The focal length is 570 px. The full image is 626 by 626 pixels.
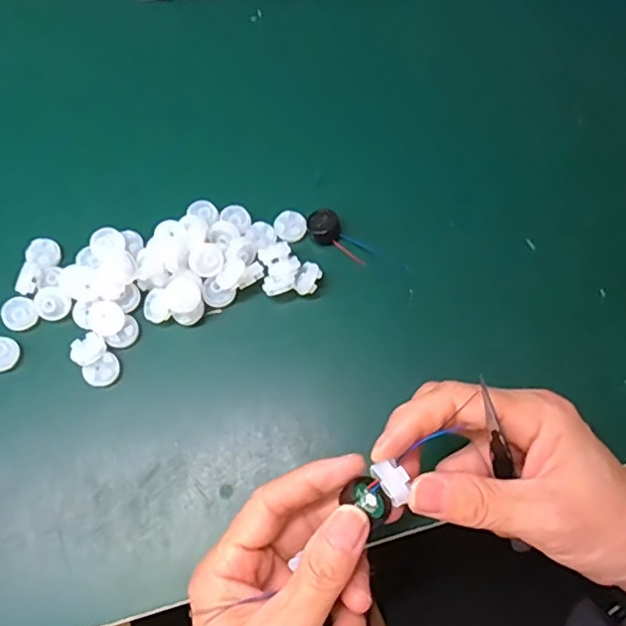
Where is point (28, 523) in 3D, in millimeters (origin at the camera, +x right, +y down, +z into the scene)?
(-160, 118, 323)

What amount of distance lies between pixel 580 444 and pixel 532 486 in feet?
0.087

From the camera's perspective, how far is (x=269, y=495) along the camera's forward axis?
25.0 cm

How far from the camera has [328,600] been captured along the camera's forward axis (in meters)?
0.225

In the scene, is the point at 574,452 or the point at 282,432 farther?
the point at 282,432

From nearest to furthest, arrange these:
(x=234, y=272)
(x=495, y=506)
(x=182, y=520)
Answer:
1. (x=495, y=506)
2. (x=182, y=520)
3. (x=234, y=272)

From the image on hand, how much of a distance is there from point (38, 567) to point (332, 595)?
182 mm

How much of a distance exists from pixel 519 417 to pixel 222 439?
0.173 metres

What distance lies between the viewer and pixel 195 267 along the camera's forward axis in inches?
14.02

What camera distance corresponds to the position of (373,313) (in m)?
0.367

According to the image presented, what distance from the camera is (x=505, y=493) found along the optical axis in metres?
0.235

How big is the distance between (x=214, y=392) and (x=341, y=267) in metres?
0.115

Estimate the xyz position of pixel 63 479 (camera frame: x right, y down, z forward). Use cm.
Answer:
(-14.5, 9.6, 33.2)

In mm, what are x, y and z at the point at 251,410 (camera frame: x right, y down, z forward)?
(-37, 59, 344)

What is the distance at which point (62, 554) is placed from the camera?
1.032 feet

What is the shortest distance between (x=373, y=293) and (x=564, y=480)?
0.172 metres

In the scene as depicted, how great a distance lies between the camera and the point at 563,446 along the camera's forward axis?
0.237 m

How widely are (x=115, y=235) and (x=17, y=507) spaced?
0.562 feet

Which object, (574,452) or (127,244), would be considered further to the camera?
(127,244)

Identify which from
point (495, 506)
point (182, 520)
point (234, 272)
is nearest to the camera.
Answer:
point (495, 506)

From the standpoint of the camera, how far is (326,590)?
225mm

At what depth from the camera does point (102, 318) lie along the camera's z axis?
1.160 ft

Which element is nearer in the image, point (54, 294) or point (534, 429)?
point (534, 429)
